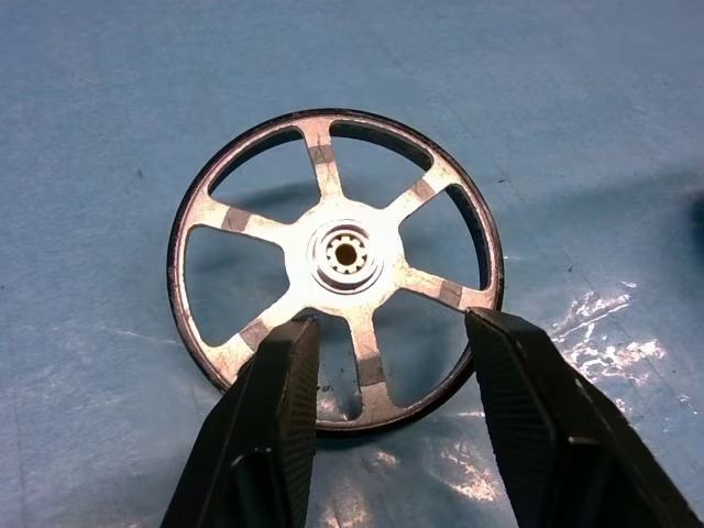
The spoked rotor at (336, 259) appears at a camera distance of 11.4 cm.
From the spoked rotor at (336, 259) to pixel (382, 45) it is 11.9 cm.
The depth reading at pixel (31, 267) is 11.9 cm.
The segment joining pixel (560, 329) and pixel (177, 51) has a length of 17.1 cm.
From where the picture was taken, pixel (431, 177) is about 12.4 cm away.
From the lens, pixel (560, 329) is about 13.8 cm away.
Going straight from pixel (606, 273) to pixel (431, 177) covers 7.7 cm.
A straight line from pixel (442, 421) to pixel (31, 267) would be 12.0 cm long.
